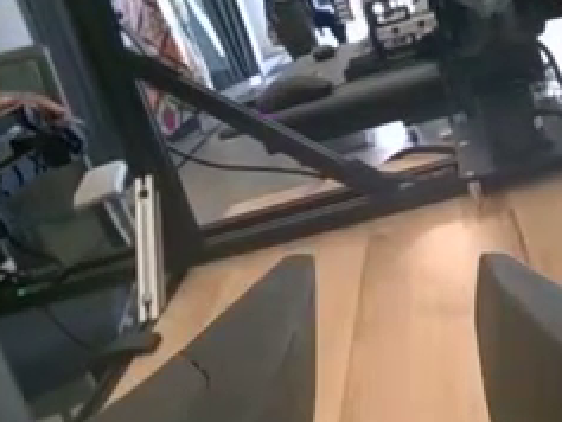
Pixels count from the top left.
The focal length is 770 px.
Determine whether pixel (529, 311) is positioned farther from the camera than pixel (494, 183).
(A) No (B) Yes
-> A
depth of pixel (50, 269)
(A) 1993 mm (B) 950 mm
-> B
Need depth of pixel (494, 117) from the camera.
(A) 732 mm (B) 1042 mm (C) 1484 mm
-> A
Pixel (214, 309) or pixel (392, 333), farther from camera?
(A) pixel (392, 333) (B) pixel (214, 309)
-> B
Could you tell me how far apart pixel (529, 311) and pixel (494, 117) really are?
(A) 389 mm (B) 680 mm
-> B
